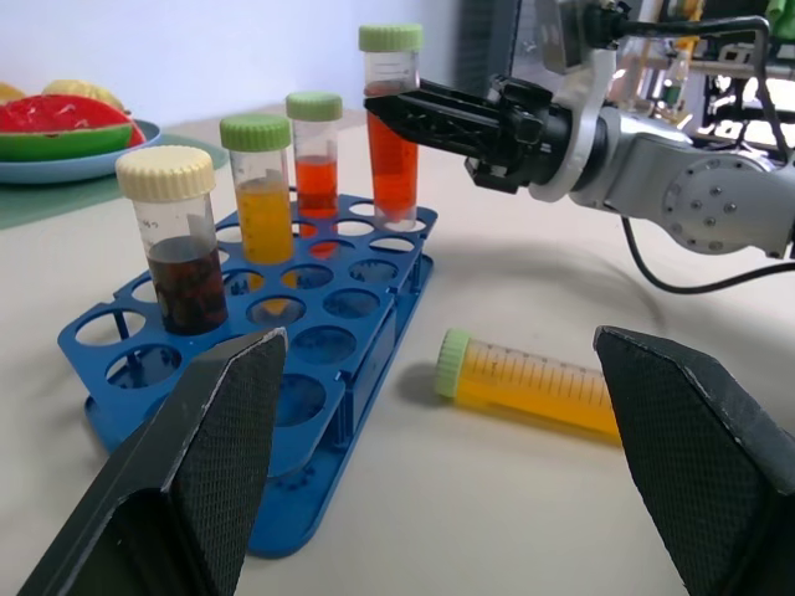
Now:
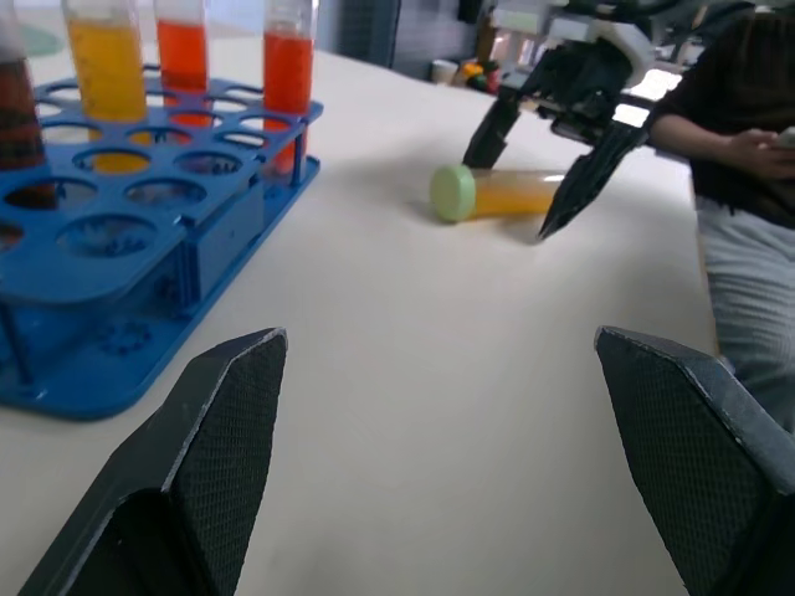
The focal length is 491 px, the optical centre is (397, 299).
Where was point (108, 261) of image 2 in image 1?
[289, 426]
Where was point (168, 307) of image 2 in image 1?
[326, 440]
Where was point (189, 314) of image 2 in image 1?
[344, 447]
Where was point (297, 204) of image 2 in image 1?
[421, 311]
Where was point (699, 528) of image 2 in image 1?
on the gripper
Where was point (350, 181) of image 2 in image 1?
[467, 280]
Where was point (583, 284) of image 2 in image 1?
hidden
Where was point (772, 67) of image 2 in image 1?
out of view
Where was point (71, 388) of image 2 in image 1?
[261, 527]
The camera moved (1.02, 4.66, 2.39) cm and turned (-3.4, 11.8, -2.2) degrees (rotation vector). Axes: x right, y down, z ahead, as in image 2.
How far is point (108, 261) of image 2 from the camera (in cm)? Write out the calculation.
Match in image 1: (289, 426)
Lens distortion: small
Without the rotation = (289, 426) rotated by (3.4, -11.8, 2.2) degrees = (174, 397)
Shift in y = 397 - 261 = 136 px
Pixels from centre = 397 - 299 = 98 px
Depth = (focal length * move down - pixels from centre * move ahead) / shift = (491 * 4.66 - 98 * 2.39) / 136 = (2288.06 - 234.22) / 136 = 2053.84 / 136 = 15.1 cm
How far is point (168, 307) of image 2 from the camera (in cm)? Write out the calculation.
Match in image 1: (326, 440)
Lens distortion: small
Without the rotation = (326, 440) rotated by (3.4, -11.8, 2.2) degrees = (215, 411)
Shift in y = 411 - 307 = 104 px
Pixels from centre = 411 - 299 = 112 px
Depth = (focal length * move down - pixels from centre * move ahead) / shift = (491 * 4.66 - 112 * 2.39) / 104 = (2288.06 - 267.68) / 104 = 2020.38 / 104 = 19.4 cm
